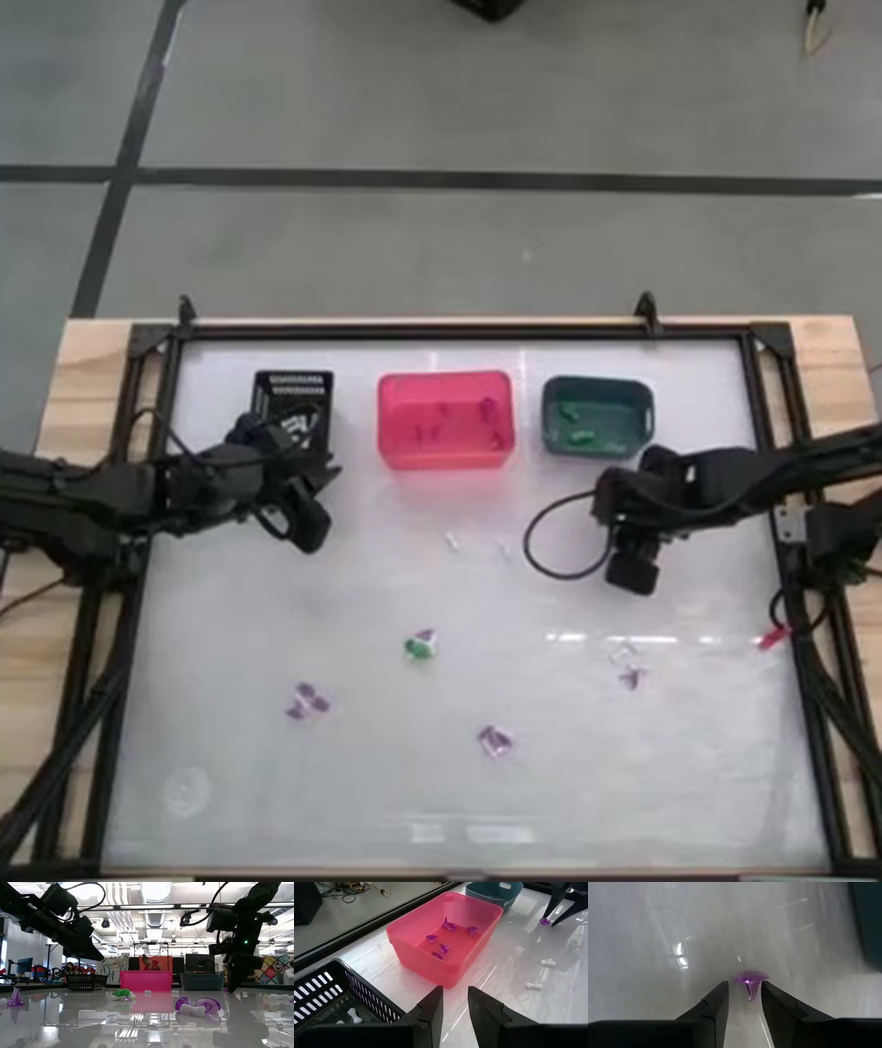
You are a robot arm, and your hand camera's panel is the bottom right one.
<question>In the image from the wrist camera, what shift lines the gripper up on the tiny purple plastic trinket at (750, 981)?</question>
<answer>Right 1 mm / up 6 mm.</answer>
